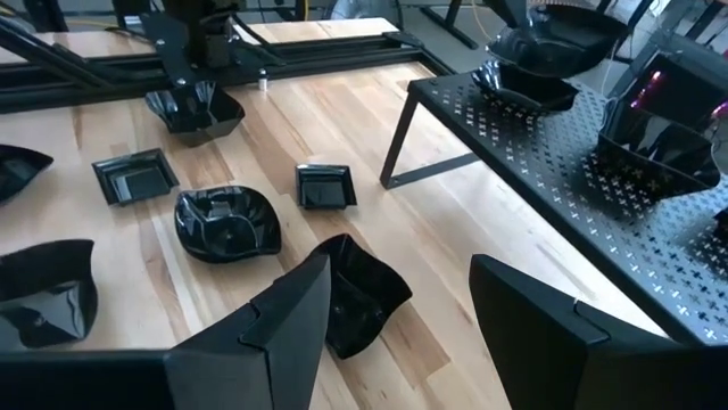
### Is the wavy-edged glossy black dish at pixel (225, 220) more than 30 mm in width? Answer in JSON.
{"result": true}

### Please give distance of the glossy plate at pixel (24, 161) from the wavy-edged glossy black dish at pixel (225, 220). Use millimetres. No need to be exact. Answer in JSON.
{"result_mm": 194}

